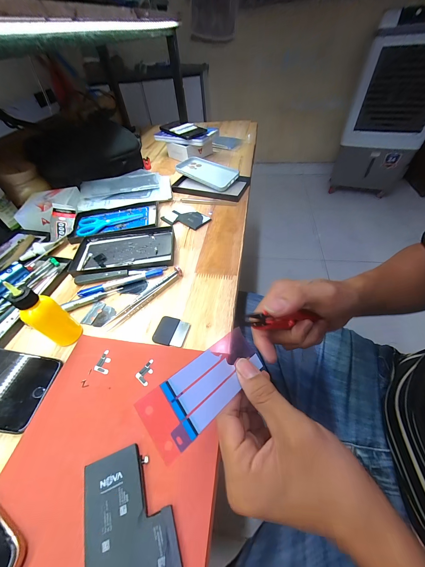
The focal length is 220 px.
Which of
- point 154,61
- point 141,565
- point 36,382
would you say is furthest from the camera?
point 154,61

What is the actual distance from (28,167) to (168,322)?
0.486 metres

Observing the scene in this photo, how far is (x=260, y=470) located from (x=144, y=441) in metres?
0.124

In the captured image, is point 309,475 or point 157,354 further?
point 157,354

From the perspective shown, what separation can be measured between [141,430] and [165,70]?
1607mm

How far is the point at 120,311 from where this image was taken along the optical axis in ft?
1.026

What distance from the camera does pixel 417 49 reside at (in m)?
0.864

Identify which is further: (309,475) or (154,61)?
(154,61)

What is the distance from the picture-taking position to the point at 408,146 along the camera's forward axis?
1202mm

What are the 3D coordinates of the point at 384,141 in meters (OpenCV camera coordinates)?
(0.959, -0.787, 1.210)

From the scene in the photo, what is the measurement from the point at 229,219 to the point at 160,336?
280mm

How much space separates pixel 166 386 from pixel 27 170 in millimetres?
570

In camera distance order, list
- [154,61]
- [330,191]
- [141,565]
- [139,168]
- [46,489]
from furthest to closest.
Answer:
[330,191] → [154,61] → [139,168] → [46,489] → [141,565]

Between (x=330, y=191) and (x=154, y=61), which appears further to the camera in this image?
(x=330, y=191)

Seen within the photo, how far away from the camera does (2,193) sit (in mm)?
438

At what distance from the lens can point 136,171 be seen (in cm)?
57.1

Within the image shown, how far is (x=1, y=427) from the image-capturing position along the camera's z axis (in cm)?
21.8

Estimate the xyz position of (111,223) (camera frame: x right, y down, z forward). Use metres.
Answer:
(-0.206, -0.122, 0.447)

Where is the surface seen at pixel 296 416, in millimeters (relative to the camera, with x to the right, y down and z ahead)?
(56, 89, 145)

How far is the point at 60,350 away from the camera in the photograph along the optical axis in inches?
11.11

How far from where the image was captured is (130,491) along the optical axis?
0.183 meters

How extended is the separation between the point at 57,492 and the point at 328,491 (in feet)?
0.710

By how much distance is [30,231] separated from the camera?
1.463 ft
